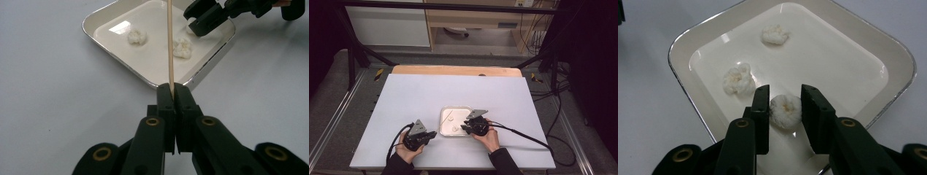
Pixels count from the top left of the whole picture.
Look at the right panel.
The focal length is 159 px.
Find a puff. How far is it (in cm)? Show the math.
Location: (785, 109)
Edge pixels: (785, 94), (785, 129)
Size in the image = 129 - 94 = 35 px
True size: about 2.0 cm
Depth = focal length * true size / size in the image = 159 * 2.0 / 35 = 9.1 cm
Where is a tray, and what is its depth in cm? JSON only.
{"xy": [680, 46], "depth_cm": 13.6}
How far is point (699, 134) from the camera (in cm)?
11.3
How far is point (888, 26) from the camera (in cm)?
15.4
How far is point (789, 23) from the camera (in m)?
0.160
